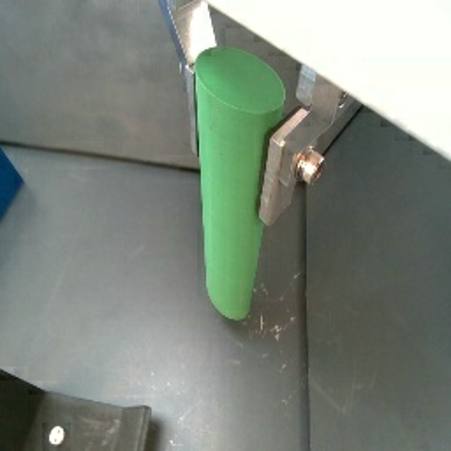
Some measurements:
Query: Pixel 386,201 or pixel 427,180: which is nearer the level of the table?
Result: Pixel 386,201 is lower.
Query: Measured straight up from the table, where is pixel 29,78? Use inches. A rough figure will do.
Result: It's 2 in up.
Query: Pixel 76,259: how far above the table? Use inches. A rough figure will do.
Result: It's 0 in up.
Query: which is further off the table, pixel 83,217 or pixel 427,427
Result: It's pixel 427,427.
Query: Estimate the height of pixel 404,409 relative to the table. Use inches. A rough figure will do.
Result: It's 2 in up.
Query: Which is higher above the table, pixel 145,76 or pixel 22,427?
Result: It's pixel 145,76.
